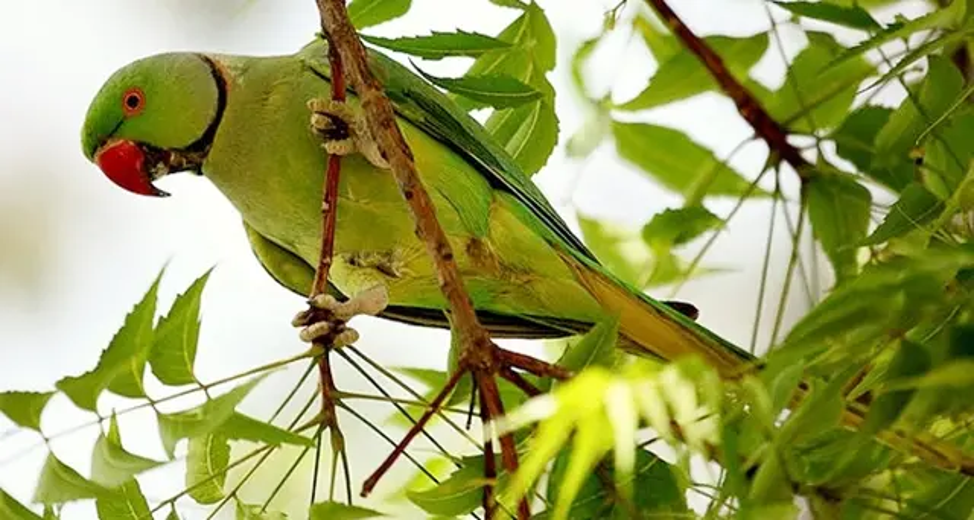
farther target (the brown stem at [411, 434], the rose-ringed parakeet at [375, 215]):
the rose-ringed parakeet
estimated depth of the green leaf at [696, 73]:
67.1 centimetres
range delta point [760, 130] minus point [954, 347]:
22.0 centimetres
